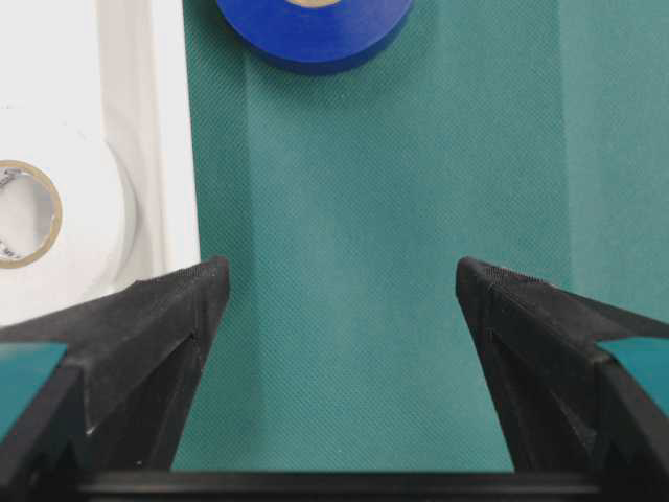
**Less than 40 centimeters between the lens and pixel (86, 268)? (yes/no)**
yes

